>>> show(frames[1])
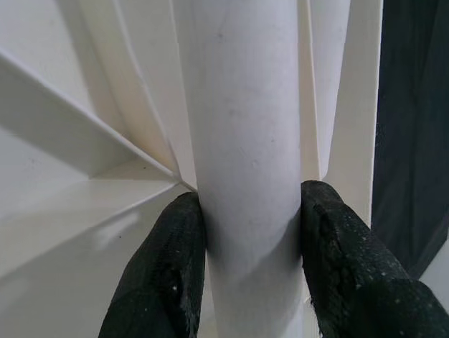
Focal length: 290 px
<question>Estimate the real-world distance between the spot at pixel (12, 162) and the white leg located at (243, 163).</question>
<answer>About 8.2 centimetres</answer>
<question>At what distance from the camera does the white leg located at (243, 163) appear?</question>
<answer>About 7.7 centimetres</answer>
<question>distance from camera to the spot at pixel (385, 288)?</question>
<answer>About 5.6 centimetres</answer>
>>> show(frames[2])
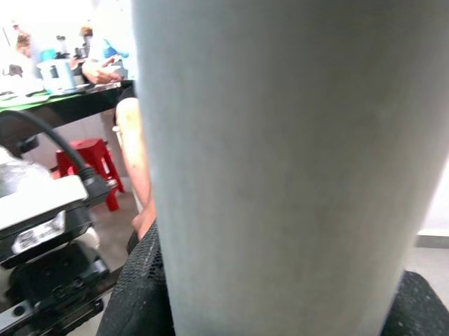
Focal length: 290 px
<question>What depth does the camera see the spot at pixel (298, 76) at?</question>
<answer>About 4.8 centimetres</answer>
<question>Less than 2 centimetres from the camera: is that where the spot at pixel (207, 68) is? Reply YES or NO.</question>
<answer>NO</answer>
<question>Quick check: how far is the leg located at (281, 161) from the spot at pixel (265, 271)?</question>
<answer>About 2.3 centimetres</answer>
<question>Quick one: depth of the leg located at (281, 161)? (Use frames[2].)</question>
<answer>About 5.1 centimetres</answer>
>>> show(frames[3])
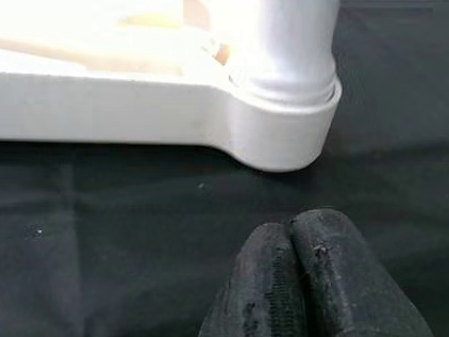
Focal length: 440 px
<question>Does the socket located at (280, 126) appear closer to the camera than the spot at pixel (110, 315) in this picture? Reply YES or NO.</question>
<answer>NO</answer>
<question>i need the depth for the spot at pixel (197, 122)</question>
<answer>About 23.3 centimetres</answer>
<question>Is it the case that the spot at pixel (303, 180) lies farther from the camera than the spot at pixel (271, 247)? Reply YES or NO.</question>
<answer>YES</answer>
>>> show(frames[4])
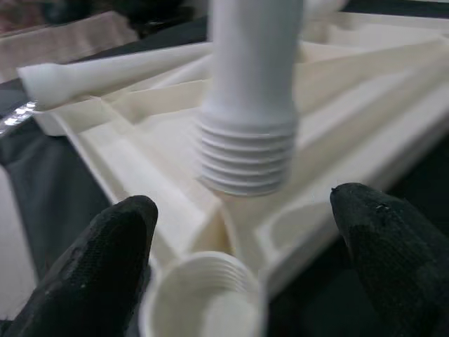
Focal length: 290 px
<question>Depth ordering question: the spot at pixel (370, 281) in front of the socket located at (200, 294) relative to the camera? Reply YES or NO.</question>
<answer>YES</answer>
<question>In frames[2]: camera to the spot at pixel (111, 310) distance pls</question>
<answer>About 6.1 centimetres</answer>
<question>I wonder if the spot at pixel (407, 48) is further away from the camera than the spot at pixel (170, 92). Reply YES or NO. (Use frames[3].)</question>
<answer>YES</answer>
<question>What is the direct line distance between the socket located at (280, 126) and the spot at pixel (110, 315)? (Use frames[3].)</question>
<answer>About 11.5 centimetres</answer>
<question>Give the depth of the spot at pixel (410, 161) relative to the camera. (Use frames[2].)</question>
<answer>About 5.2 centimetres</answer>
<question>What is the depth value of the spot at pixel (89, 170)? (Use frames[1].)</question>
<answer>About 11.6 centimetres</answer>
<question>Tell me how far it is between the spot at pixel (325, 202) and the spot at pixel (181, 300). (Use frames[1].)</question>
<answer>About 4.4 centimetres</answer>
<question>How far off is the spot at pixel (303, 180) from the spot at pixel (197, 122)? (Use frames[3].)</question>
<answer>About 6.5 centimetres</answer>
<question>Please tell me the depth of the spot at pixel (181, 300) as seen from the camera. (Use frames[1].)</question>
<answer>About 6.3 centimetres</answer>
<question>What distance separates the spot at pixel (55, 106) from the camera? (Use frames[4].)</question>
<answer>About 34.1 centimetres</answer>
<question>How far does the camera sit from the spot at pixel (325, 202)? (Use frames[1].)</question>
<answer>About 7.9 centimetres</answer>
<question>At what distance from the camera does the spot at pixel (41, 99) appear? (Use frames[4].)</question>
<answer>About 33.1 centimetres</answer>
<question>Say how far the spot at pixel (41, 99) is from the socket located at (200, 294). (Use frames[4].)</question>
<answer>About 31.5 centimetres</answer>
